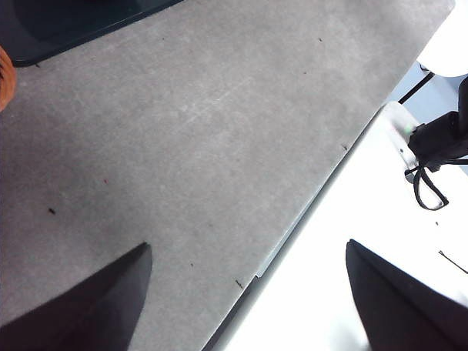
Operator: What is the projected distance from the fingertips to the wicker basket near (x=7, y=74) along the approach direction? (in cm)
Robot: 11.3 centimeters ahead.
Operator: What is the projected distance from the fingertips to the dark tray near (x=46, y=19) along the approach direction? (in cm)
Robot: 21.7 centimeters ahead.
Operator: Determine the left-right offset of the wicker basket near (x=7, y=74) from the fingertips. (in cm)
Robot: Roughly 14.8 centimeters left for the wicker basket near (x=7, y=74).
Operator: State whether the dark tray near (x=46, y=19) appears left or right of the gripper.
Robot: Should be left.
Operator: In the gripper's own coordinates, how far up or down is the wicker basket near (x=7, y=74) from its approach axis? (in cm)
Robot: For the arm to point straight at the wicker basket near (x=7, y=74), its up/down shift in gripper coordinates is 4.9 centimeters up.
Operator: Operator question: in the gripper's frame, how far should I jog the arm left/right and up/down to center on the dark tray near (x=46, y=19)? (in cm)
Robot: To center the dark tray near (x=46, y=19) on the tool axis, the gripper moves 17.3 centimeters left and 8.4 centimeters up.
